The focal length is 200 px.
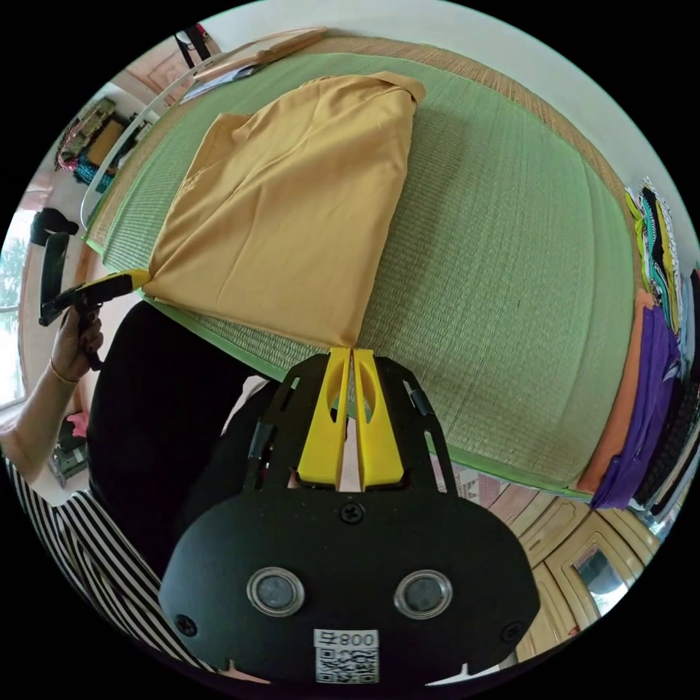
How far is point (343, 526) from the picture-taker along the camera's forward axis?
41 millimetres
